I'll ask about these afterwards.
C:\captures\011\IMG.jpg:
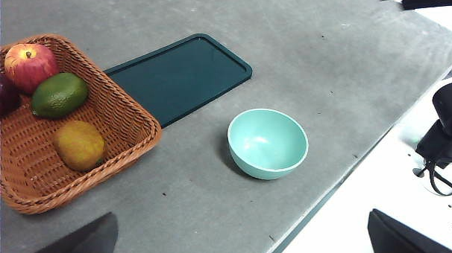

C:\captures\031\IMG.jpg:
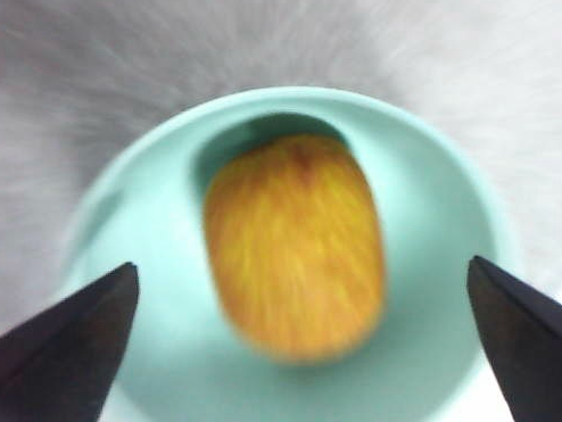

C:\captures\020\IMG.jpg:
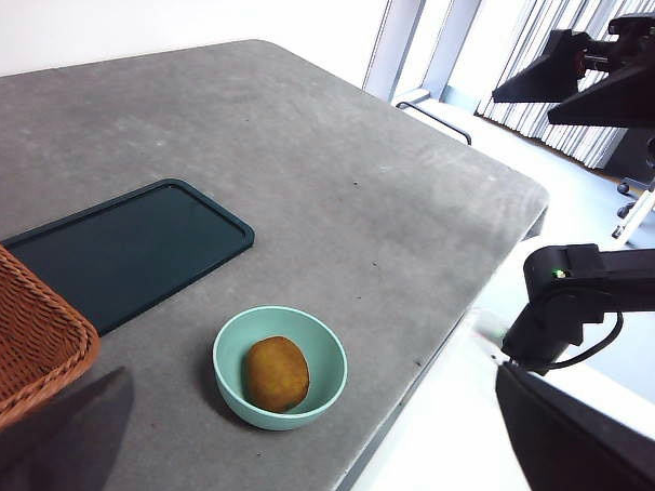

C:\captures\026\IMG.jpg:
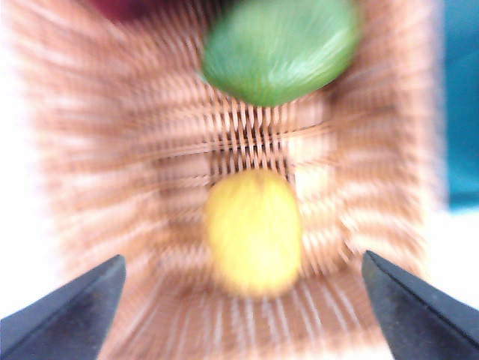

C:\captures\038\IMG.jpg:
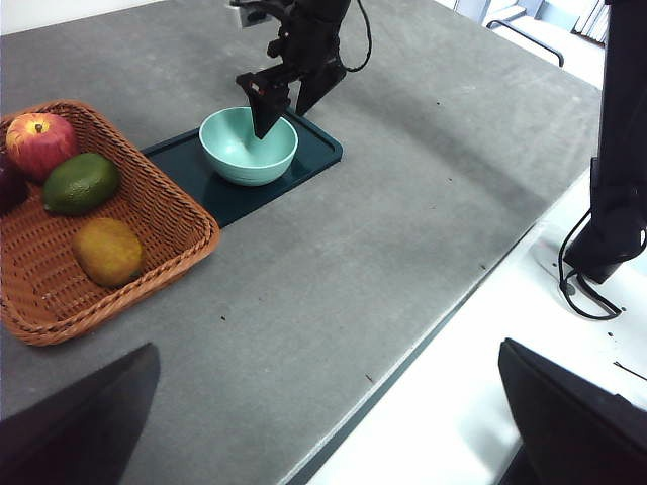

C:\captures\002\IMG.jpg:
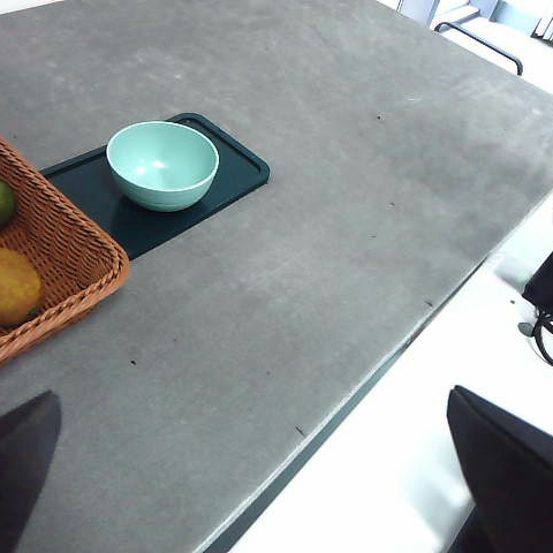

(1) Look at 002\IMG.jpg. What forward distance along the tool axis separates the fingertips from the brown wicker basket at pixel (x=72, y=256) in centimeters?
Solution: 36.3 cm
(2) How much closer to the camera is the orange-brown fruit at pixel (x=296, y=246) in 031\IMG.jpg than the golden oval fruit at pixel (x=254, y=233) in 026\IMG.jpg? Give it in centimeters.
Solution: 4.4 cm
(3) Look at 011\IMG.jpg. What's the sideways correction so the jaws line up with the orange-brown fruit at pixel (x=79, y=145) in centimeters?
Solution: Left by 20.9 cm
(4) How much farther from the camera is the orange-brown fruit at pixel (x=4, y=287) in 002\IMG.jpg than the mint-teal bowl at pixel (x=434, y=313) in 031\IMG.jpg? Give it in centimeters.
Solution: 23.4 cm
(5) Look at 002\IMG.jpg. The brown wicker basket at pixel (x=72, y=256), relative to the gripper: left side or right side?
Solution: Left
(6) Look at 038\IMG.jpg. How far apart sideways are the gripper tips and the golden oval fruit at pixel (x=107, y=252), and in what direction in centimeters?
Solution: Left by 20.9 cm
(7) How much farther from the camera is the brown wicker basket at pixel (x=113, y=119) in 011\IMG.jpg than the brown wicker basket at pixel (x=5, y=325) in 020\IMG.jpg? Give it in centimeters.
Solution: 7.7 cm
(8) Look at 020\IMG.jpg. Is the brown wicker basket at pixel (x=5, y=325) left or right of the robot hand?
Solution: Left
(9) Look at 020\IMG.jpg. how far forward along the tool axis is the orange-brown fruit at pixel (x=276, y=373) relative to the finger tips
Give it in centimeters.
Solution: 26.8 cm
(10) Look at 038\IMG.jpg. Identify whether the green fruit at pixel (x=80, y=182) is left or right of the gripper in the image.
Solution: Left
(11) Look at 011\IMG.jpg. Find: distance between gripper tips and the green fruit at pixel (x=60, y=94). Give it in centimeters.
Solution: 45.0 cm
